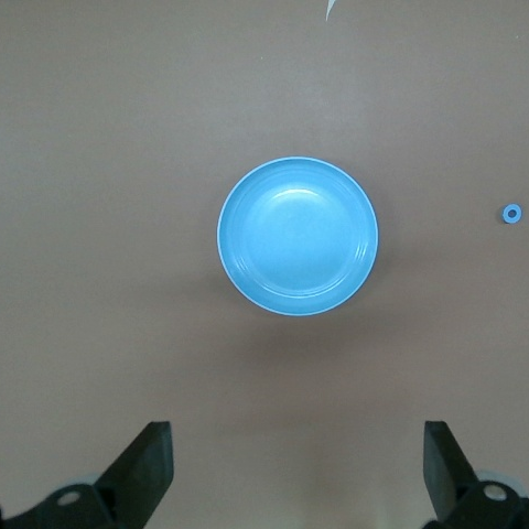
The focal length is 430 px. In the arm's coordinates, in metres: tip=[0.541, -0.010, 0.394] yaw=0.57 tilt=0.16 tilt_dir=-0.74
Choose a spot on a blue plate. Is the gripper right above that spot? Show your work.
Blue plate: pixel (297, 226)
Spot straight below the gripper: (305, 244)
Error right in the picture ~ -0.010 m
Error up in the picture ~ 0.024 m
Picture right, in the arm's axes = (cos(yaw), sin(yaw)) = (cos(0.57), sin(0.57)) = (0.842, 0.540)
Picture up, in the arm's axes = (-sin(yaw), cos(yaw)) = (-0.540, 0.842)
Move = error right * picture right + error up * picture up = -0.010 * (0.842, 0.540) + 0.024 * (-0.540, 0.842) = (-0.021, 0.015) m
New position = tip + move = (0.541, -0.010) + (-0.021, 0.015) = (0.520, 0.005) m
Length of the move = sqrt((-0.021)**2 + 0.015**2) = 0.026 m
Lined up (within 0.02 m)? 0.026 >= 0.02, so no
